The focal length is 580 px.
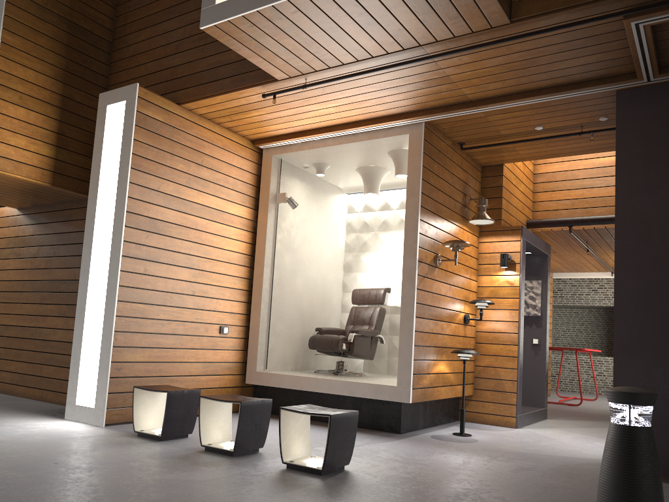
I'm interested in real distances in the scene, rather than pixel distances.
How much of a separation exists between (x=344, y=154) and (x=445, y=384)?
107 inches

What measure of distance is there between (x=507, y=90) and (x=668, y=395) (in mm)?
2760

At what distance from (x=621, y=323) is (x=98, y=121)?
4993 mm

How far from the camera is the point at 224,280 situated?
6.22 meters

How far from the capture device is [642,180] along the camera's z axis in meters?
4.64

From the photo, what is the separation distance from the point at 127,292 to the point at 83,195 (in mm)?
1597

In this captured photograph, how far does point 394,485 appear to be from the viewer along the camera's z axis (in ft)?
11.6

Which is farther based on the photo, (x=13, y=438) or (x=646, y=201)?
(x=646, y=201)

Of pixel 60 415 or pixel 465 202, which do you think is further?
pixel 465 202

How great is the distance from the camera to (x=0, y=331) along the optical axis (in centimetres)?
697

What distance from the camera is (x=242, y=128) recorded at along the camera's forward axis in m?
6.23

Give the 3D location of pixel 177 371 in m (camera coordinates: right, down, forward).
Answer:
(-1.54, 0.90, 5.66)

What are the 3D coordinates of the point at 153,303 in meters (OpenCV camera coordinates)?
(-1.69, 0.22, 5.43)

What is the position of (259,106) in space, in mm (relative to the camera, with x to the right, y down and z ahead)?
(-733, -1680, 5619)

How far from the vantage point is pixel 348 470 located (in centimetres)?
386

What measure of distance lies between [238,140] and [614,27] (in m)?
3.88

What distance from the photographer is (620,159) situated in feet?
15.6

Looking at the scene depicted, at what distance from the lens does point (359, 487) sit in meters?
3.43

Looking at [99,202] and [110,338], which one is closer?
[110,338]

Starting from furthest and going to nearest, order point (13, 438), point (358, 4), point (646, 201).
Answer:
1. point (646, 201)
2. point (13, 438)
3. point (358, 4)

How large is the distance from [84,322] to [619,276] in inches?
183

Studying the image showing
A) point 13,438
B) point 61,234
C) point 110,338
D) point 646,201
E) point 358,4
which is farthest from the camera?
point 61,234

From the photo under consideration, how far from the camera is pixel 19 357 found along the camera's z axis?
667cm
